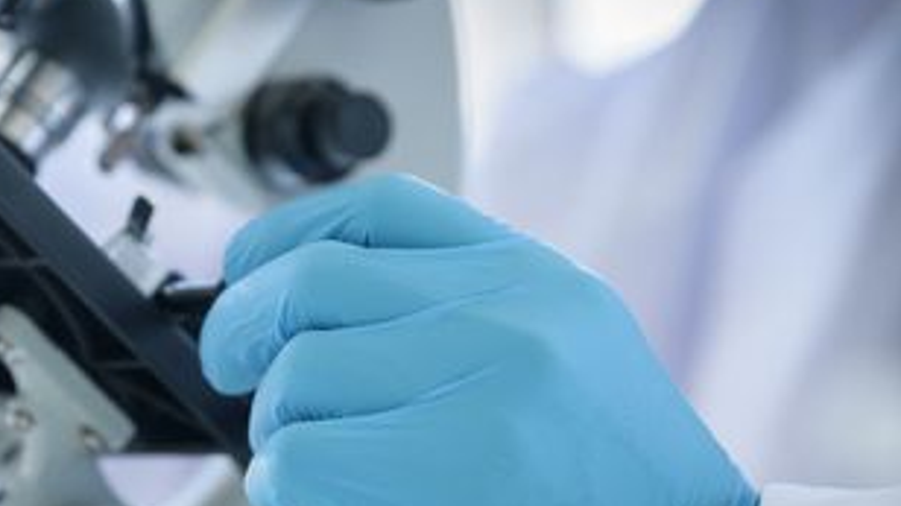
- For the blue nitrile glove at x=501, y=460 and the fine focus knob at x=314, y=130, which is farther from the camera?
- the fine focus knob
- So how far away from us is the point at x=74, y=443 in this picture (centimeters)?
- 71.9cm
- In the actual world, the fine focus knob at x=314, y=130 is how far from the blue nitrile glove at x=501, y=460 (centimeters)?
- 14.8cm
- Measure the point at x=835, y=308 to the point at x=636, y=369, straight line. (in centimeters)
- 24.1cm
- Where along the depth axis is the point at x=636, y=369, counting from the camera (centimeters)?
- 68.8cm
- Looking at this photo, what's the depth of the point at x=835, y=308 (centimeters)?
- 91.0cm
